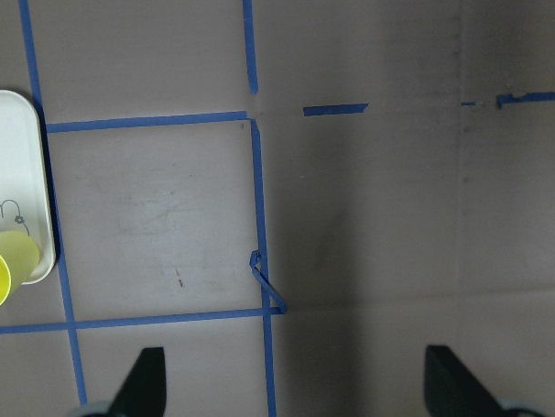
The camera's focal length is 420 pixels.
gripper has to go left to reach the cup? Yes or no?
yes

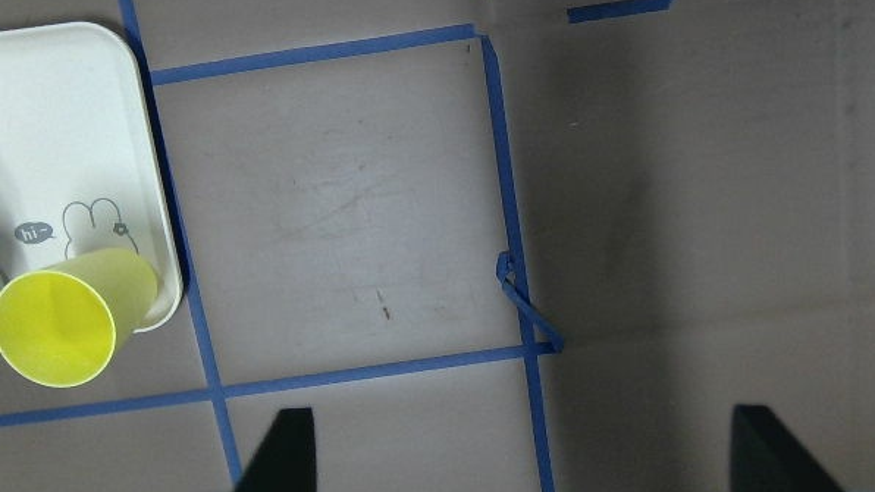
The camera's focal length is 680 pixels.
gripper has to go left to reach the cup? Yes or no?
yes

